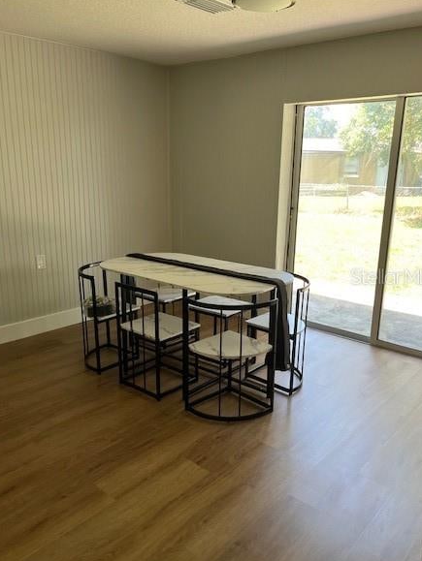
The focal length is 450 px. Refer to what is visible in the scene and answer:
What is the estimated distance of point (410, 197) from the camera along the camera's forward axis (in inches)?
139

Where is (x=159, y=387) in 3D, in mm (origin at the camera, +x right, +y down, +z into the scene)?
(-341, 707, 2994)

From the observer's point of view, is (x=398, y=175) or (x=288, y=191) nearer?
(x=398, y=175)

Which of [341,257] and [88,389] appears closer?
[88,389]

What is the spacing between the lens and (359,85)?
3512 mm

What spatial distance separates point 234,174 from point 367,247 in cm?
147

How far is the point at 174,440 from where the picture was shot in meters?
2.52

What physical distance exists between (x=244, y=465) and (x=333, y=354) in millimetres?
1645

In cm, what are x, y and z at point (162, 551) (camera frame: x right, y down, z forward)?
(-19, 108, 179)

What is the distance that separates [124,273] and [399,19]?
252cm

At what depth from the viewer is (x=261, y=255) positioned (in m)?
4.38

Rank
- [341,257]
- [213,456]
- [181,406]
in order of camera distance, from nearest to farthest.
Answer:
[213,456] < [181,406] < [341,257]

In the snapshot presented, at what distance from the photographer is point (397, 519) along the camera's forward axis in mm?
1980

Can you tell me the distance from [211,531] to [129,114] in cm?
381

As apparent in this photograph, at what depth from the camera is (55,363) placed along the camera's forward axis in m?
3.47

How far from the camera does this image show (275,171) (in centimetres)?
413

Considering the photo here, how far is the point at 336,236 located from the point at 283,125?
110 centimetres

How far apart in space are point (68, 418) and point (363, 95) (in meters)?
3.16

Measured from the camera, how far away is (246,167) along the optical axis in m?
4.33

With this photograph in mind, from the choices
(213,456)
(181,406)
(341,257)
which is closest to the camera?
(213,456)

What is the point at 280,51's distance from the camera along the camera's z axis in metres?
3.90

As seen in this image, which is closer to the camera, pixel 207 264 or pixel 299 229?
pixel 207 264

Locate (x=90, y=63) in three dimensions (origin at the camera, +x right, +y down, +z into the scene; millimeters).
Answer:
(-1083, -1957, 4036)
